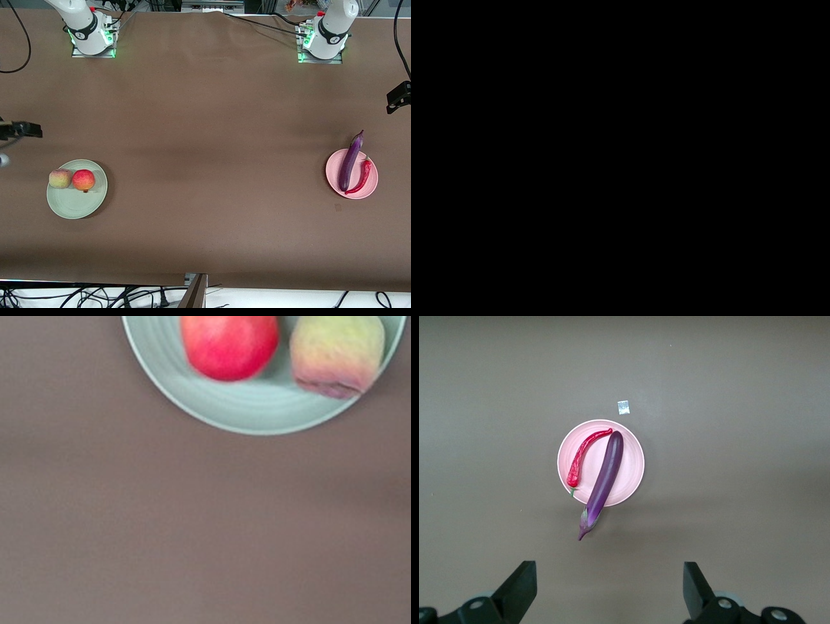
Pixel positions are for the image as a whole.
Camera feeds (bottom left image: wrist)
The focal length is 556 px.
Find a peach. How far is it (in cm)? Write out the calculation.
Pixel: (335, 345)
Endpoints: (290, 348), (384, 348)
Size in the image = 384 - 290 = 94 px
True size: about 7.2 cm
Depth = focal length * true size / size in the image = 556 * 7.2 / 94 = 42.6 cm
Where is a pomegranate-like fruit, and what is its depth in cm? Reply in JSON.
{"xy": [228, 330], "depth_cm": 38.5}
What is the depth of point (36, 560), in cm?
55.6
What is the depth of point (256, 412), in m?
0.482
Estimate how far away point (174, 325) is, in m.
0.462
